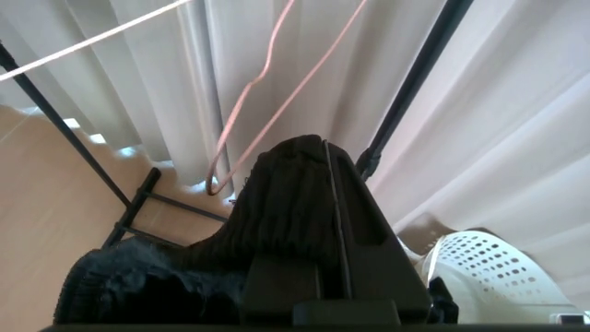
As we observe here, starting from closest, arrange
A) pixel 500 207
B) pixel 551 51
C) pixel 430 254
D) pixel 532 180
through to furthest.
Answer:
pixel 551 51 < pixel 532 180 < pixel 500 207 < pixel 430 254

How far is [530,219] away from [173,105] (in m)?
1.043

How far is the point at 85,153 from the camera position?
0.862 metres

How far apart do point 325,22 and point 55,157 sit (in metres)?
1.399

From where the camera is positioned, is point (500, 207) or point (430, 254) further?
point (430, 254)

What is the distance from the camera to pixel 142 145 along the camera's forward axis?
4.430ft

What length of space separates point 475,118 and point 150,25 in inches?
28.27

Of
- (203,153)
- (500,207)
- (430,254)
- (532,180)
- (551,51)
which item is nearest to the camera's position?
(551,51)

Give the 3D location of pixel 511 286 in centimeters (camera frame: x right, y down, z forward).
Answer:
(75.9, 41.9, 102.3)

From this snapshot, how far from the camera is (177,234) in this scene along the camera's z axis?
3.875 feet

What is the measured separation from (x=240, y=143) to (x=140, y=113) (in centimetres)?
42.0

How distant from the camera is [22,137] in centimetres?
134.2

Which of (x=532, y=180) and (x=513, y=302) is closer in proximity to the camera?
(x=532, y=180)

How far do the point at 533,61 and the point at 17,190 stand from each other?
1708 millimetres

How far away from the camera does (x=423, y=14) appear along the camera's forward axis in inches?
16.66

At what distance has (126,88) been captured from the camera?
93.0cm

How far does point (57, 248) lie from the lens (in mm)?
1107

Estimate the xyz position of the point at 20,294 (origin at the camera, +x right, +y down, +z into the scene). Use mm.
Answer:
(-945, 445, 1014)

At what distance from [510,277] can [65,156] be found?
1851 millimetres

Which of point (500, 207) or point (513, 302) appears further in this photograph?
point (513, 302)

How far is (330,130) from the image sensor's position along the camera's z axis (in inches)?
31.95

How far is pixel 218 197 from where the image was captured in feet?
4.227

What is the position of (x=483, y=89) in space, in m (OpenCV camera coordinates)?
(0.332, -0.134, 0.514)
